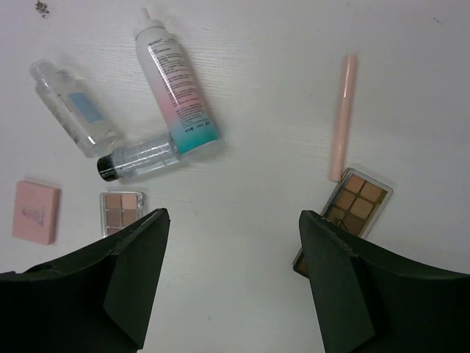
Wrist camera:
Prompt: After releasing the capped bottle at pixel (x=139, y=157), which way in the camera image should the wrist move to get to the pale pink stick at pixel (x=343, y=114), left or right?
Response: right

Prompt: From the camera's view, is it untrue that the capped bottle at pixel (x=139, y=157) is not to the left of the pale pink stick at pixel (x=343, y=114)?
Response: yes

